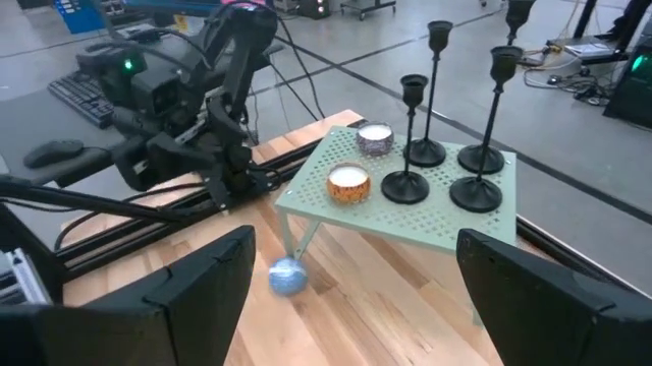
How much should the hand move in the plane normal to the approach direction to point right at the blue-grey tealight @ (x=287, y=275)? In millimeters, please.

Shift 74 millimeters left and 265 millimeters down.

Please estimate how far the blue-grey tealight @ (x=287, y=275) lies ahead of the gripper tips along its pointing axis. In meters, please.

0.35 meters.

